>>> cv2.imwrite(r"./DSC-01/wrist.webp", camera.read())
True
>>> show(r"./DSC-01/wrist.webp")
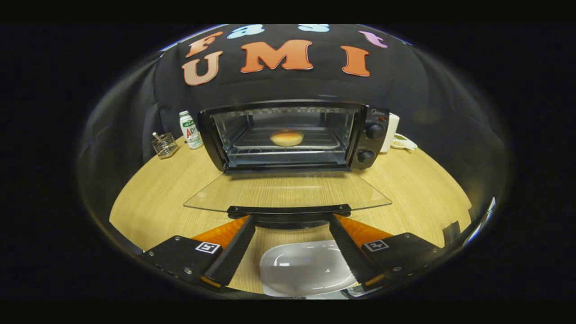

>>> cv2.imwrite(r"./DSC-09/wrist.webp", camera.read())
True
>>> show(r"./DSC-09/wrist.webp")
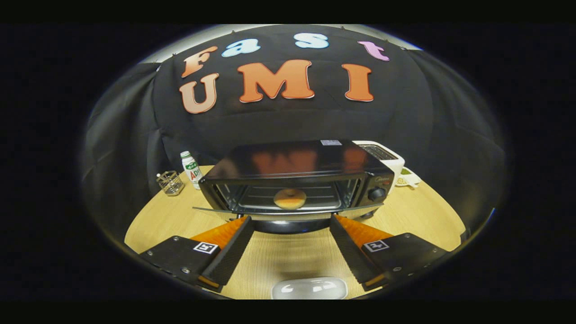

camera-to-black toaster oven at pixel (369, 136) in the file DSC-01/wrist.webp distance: 25.1 cm
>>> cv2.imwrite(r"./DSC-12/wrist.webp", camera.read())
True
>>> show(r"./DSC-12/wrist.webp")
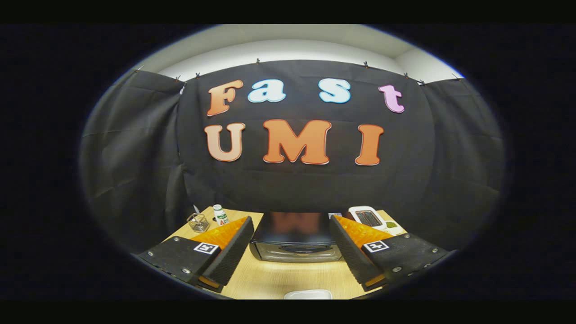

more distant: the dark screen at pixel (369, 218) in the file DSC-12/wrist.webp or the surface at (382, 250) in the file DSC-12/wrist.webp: the dark screen at pixel (369, 218) in the file DSC-12/wrist.webp
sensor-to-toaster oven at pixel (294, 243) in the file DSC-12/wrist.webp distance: 37.5 cm
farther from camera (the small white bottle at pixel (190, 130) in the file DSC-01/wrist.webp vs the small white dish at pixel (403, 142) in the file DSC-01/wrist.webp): the small white dish
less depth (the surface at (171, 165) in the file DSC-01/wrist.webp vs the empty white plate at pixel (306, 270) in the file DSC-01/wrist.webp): the empty white plate at pixel (306, 270) in the file DSC-01/wrist.webp
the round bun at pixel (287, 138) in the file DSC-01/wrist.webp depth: 30.4 cm
